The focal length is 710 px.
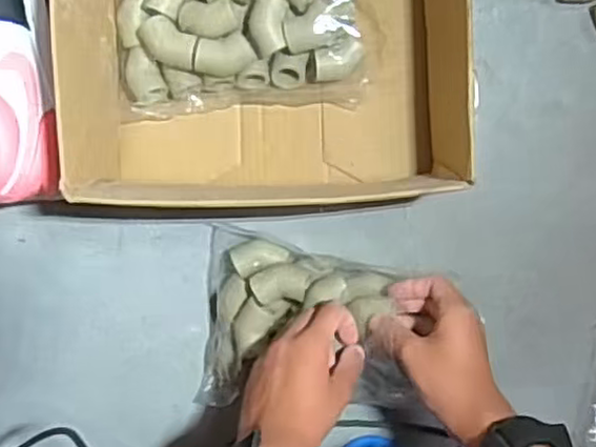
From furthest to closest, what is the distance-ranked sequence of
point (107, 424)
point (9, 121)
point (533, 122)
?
point (107, 424)
point (533, 122)
point (9, 121)

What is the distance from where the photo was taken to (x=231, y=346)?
60.3 centimetres

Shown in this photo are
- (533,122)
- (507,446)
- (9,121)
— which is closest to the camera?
(507,446)

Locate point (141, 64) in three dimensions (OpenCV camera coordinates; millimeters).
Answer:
(-128, -132, 591)

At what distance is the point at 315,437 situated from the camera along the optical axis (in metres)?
0.486

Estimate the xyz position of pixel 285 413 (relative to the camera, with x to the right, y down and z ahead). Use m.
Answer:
(-0.007, 0.128, 0.488)

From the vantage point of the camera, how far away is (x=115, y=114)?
0.599 metres

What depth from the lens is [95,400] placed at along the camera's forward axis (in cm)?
66.2

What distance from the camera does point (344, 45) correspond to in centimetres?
58.1

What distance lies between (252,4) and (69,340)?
1.105ft

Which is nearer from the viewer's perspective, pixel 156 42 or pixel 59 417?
pixel 156 42

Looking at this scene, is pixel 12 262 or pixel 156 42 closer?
pixel 156 42

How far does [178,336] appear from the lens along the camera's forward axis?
0.646m

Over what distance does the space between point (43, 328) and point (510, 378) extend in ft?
1.357

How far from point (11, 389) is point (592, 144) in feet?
1.845

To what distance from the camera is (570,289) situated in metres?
0.607

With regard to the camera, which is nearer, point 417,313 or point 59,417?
point 417,313

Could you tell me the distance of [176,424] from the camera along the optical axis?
65.2 centimetres

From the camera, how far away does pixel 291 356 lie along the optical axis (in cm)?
51.6

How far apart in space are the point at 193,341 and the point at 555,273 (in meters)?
0.325

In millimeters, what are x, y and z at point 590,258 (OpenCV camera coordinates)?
(258, 31, 605)

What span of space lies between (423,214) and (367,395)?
0.550 ft

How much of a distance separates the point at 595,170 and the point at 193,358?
0.392 m
